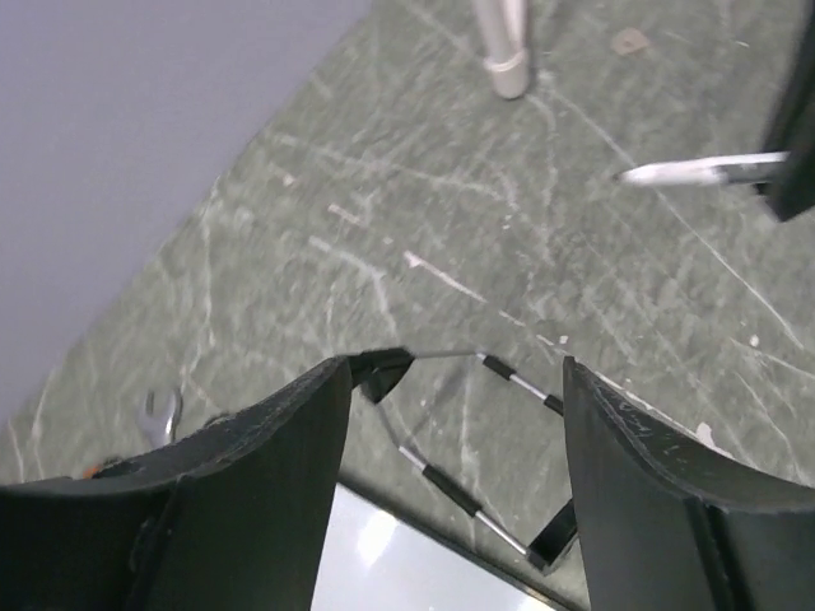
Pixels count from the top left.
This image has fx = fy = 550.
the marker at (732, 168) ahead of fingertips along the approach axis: 8 cm
